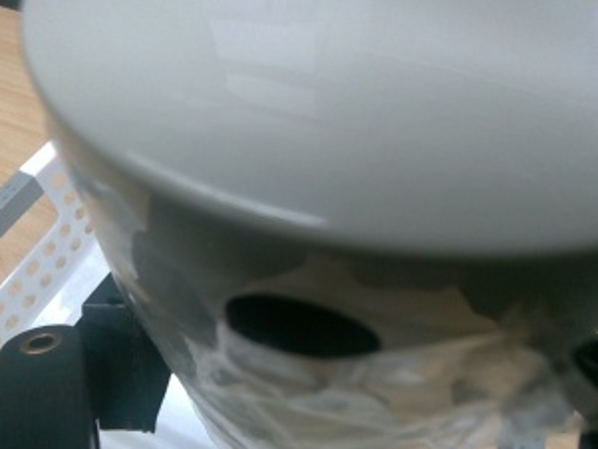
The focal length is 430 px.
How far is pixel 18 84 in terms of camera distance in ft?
1.206

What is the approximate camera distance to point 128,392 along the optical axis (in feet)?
0.242

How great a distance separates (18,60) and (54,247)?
0.247m

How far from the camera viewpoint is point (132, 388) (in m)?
0.074

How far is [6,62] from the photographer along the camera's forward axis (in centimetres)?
38.3

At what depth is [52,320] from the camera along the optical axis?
0.811 feet

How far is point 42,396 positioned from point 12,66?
17.07 inches

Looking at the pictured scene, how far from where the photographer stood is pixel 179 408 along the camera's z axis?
22.6cm

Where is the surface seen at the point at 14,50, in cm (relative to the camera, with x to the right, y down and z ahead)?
(-27.0, -16.5, 39.3)

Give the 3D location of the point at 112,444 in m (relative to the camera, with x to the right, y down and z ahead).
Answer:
(-0.096, 0.113, 0.214)

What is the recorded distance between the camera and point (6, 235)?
28.1 cm

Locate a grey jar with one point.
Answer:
[354,187]

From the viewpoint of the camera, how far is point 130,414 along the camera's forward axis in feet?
0.244
